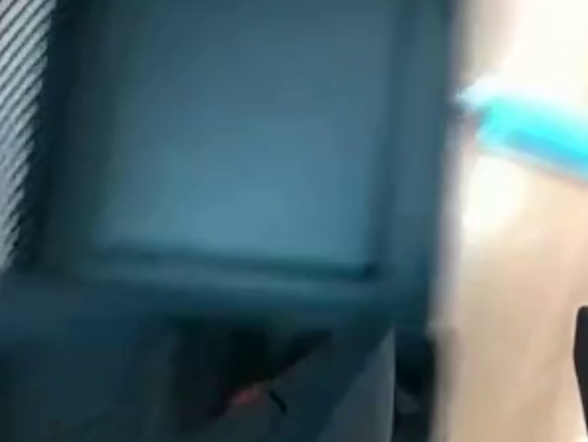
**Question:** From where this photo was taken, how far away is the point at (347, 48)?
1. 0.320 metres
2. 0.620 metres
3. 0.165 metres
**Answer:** 3

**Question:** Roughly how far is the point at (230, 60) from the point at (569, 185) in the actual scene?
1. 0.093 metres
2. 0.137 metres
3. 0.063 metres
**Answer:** 1

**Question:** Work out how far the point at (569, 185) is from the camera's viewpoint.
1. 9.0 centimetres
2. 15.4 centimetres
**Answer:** 2

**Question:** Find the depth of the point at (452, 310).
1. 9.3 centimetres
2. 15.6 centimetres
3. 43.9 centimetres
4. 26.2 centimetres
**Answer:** 2

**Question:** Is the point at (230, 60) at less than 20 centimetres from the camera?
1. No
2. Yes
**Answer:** 2

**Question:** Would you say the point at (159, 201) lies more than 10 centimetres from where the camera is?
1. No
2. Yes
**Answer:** 2

